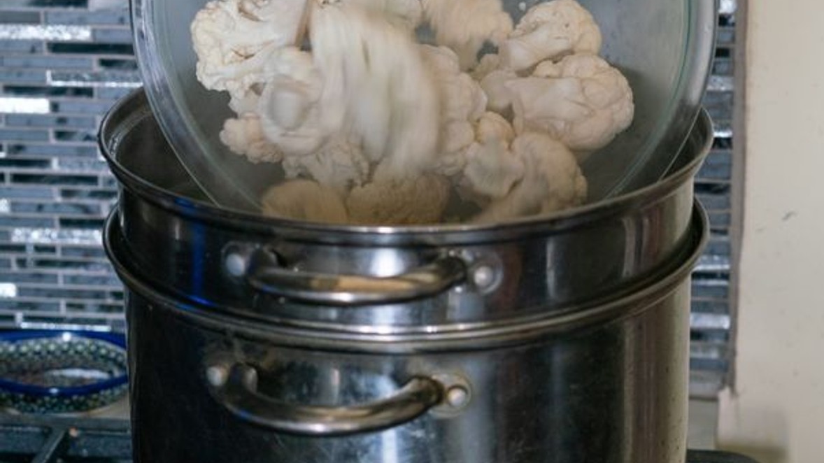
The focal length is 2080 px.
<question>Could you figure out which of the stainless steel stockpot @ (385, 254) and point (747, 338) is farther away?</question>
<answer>Point (747, 338)</answer>
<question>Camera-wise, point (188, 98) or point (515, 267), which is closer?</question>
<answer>Point (515, 267)</answer>
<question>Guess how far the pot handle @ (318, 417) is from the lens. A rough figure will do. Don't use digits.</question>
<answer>Eight hundred thirty-six millimetres</answer>
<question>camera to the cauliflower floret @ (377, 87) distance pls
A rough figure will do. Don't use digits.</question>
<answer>Nine hundred twenty-six millimetres</answer>
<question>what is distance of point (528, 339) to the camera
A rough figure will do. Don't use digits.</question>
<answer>Eight hundred fifty-four millimetres</answer>
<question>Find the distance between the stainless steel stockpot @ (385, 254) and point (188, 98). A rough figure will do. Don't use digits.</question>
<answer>One hundred ninety-eight millimetres</answer>
